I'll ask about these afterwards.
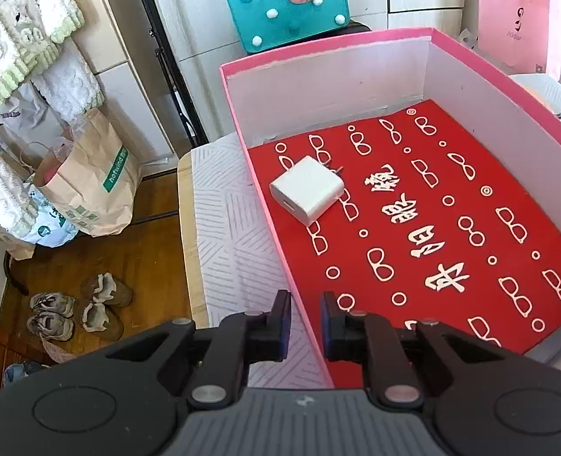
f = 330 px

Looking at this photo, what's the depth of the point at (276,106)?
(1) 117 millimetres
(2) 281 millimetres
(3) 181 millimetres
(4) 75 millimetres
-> (2) 281 millimetres
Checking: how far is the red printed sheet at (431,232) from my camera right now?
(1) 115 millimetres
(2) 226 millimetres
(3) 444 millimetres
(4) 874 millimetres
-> (2) 226 millimetres
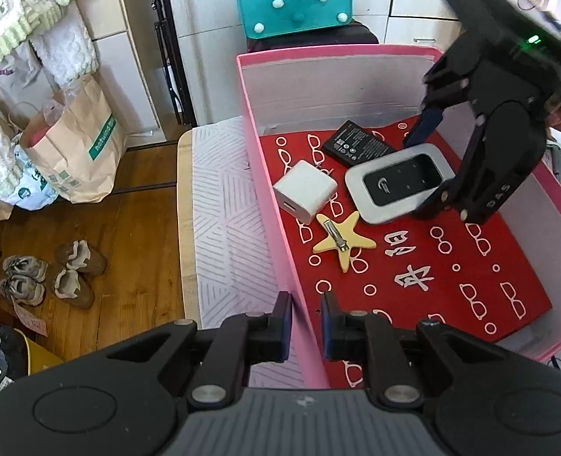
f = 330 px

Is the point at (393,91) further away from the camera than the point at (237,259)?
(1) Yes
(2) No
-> (1) Yes
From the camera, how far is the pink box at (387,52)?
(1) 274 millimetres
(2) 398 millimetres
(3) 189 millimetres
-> (1) 274 millimetres
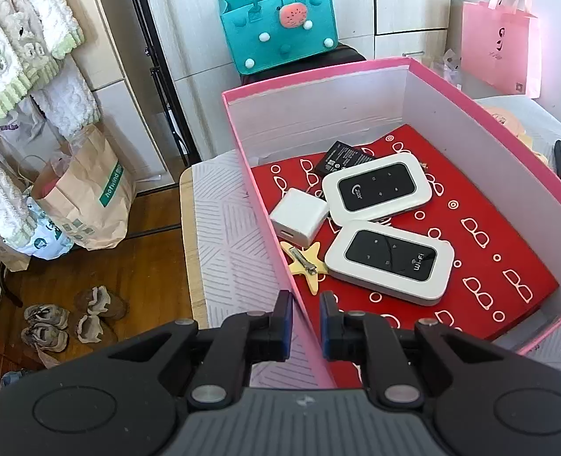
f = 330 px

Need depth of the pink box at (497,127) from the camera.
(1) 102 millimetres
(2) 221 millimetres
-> (2) 221 millimetres
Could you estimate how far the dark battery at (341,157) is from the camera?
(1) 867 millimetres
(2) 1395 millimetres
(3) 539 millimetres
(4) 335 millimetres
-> (4) 335 millimetres
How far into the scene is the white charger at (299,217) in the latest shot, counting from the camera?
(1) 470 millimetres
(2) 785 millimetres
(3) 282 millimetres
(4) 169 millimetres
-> (3) 282 millimetres
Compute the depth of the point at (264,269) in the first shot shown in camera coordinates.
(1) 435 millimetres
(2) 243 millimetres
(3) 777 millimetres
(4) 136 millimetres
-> (2) 243 millimetres
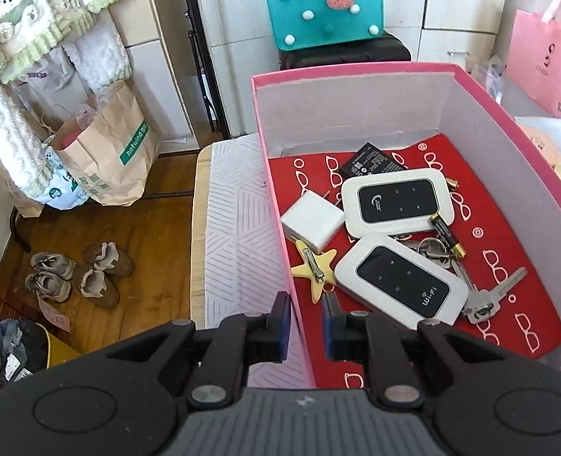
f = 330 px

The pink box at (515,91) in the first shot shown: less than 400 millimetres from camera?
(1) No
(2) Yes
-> (2) Yes
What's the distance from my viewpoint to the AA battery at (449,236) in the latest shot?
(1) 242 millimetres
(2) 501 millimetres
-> (1) 242 millimetres
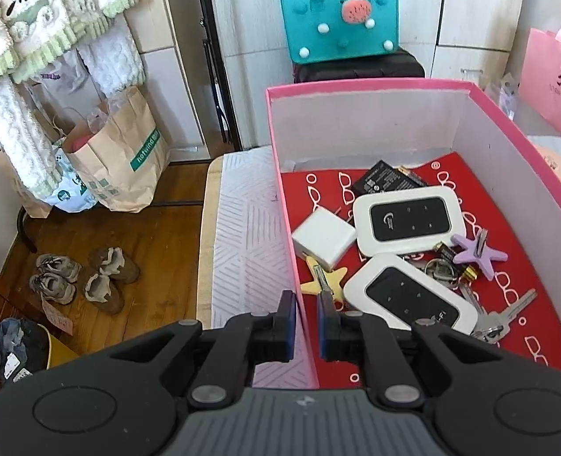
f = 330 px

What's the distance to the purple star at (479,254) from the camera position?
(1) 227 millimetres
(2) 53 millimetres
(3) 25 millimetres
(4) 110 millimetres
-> (1) 227 millimetres
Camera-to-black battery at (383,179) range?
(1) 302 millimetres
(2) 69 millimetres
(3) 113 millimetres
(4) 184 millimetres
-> (1) 302 millimetres
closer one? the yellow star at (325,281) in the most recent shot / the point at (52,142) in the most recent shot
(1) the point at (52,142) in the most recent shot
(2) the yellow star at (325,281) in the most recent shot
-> (2) the yellow star at (325,281) in the most recent shot
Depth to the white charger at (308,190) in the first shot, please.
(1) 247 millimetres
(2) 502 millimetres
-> (1) 247 millimetres
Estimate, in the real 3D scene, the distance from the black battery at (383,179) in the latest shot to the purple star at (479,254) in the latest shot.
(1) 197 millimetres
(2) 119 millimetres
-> (2) 119 millimetres
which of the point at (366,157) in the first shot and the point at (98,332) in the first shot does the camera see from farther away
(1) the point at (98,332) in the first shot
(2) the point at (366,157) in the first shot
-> (1) the point at (98,332) in the first shot
